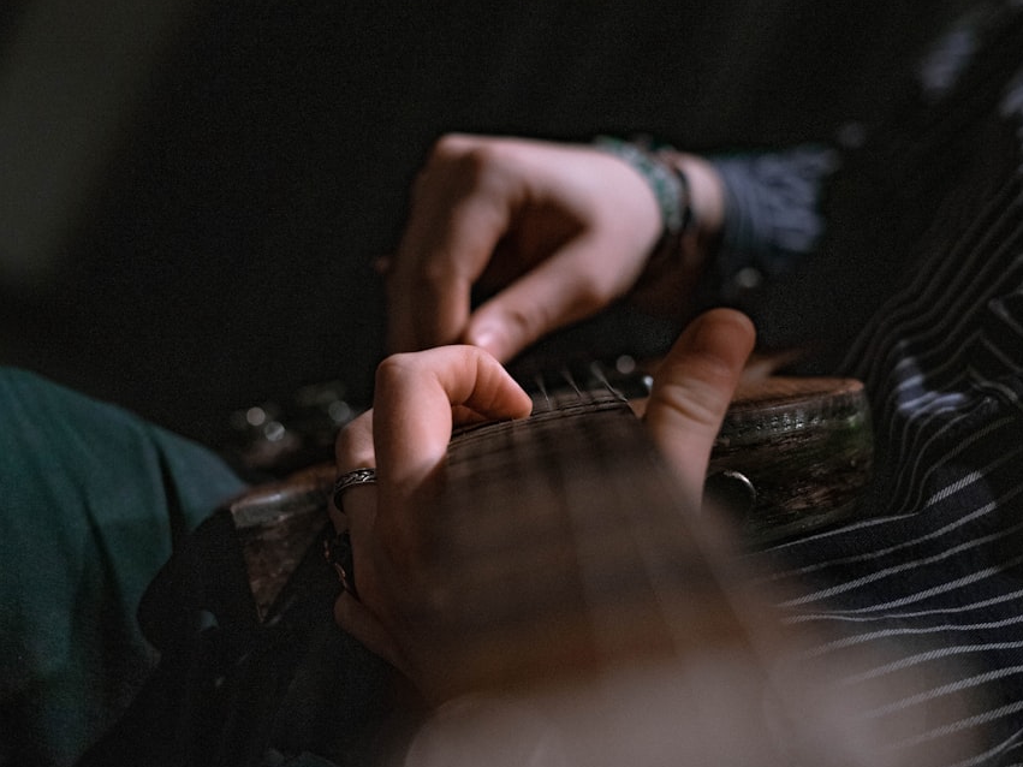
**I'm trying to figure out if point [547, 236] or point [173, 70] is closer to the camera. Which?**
Point [547, 236] is the nearer one.

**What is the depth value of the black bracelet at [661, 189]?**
48.8 centimeters or so.

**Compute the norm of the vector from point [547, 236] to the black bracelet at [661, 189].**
About 12.7 centimeters, straight-line.

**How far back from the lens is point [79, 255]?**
Depth: 53.2 centimeters.

